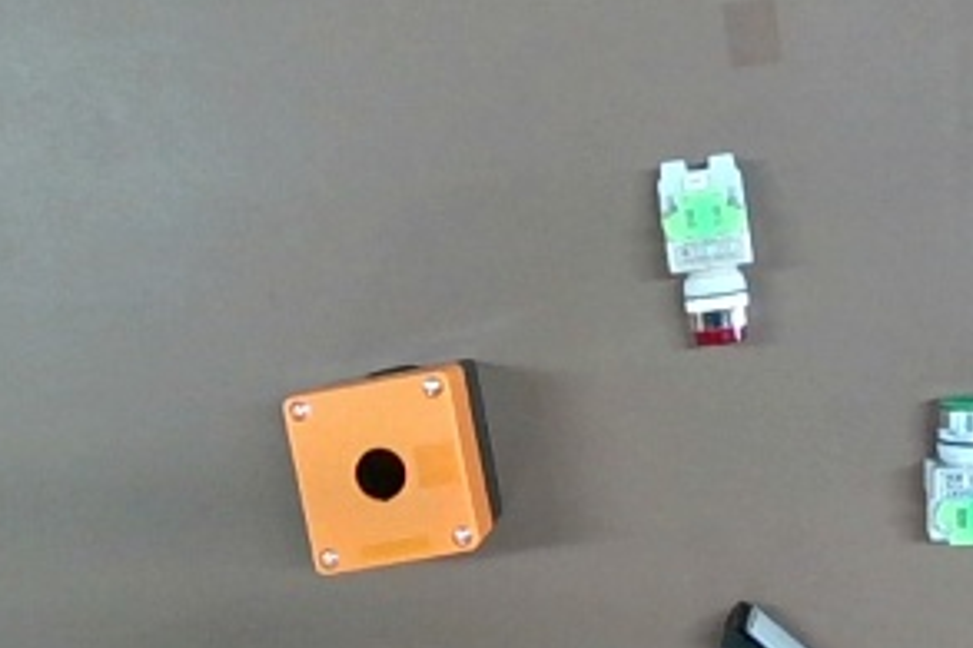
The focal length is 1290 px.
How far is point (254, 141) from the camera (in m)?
0.590
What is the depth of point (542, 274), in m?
0.590
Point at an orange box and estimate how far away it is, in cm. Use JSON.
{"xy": [396, 463], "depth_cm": 54.1}
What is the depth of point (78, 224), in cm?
59.5
